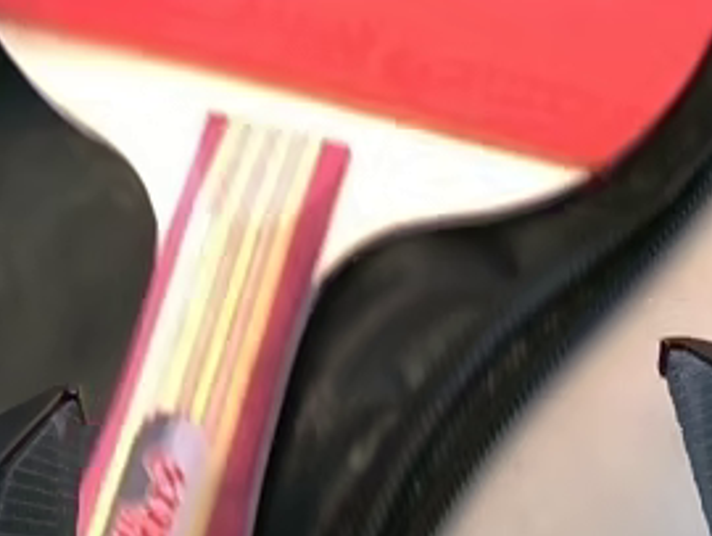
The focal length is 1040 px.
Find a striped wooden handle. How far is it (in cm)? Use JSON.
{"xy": [170, 487], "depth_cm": 16.0}
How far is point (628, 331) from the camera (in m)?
0.18
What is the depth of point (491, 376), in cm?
17.4
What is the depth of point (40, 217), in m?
0.19
